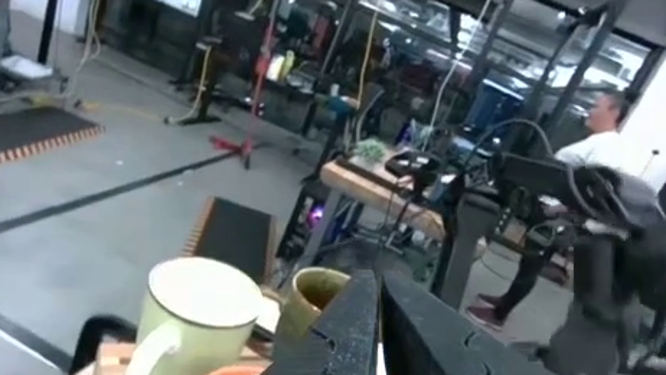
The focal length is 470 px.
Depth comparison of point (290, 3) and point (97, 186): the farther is point (290, 3).
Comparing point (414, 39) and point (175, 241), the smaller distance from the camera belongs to point (175, 241).
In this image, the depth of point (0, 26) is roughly 3.43 m.
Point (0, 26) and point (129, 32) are 2.36 m apart.
